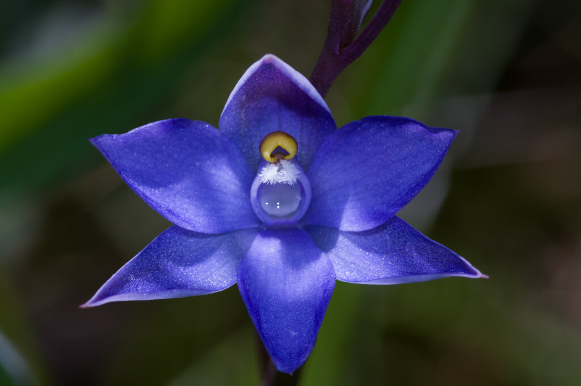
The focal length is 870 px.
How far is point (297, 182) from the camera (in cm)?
6.7
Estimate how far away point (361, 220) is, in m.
0.07
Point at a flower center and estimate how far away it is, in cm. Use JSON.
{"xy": [280, 182], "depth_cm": 6.8}
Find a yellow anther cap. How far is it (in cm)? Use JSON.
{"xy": [277, 143], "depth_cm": 6.5}
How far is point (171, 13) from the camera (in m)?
0.08
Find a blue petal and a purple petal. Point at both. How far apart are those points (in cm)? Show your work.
Blue petal: pixel (179, 267), depth ≈ 6.2 cm
Purple petal: pixel (390, 254), depth ≈ 6.3 cm
Gap in the image plane ≈ 1.5 cm
Depth gap = 6.3 - 6.2 = 0.1 cm
Straight-line distance = sqrt(gap in the image plane^2 + depth gap^2) = sqrt(1.5^2 + 0.1^2) = 1.5 cm
